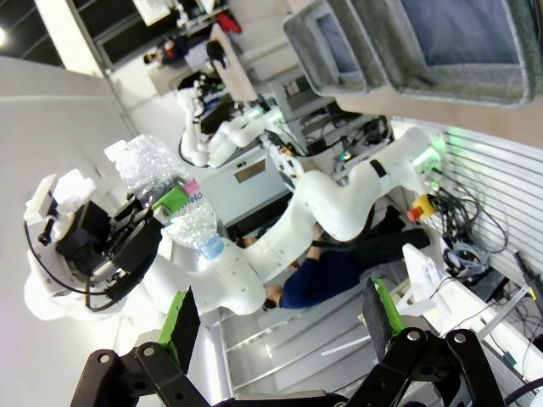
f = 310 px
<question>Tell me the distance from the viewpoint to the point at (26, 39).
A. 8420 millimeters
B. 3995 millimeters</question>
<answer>B</answer>
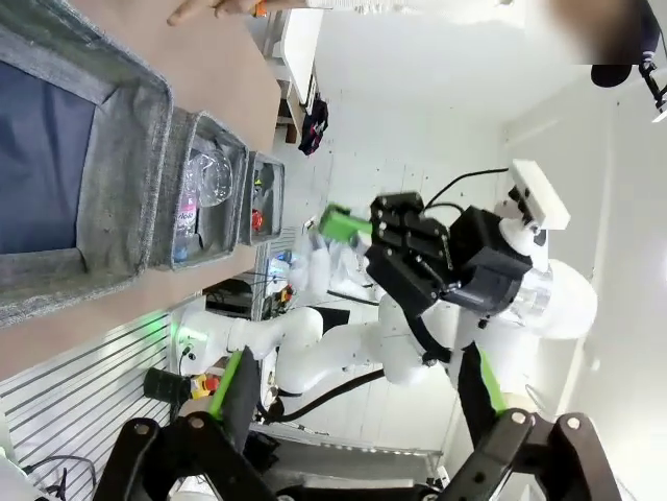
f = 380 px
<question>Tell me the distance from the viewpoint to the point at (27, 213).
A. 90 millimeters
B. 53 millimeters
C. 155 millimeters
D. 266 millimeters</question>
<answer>D</answer>
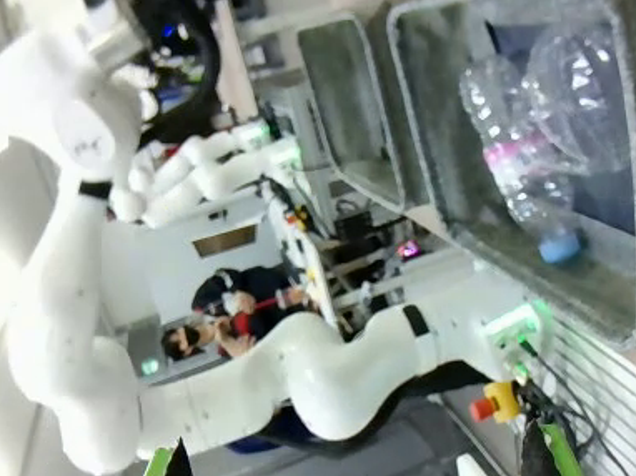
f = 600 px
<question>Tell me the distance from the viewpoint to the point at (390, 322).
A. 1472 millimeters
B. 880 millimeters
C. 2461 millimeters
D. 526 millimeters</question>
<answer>B</answer>
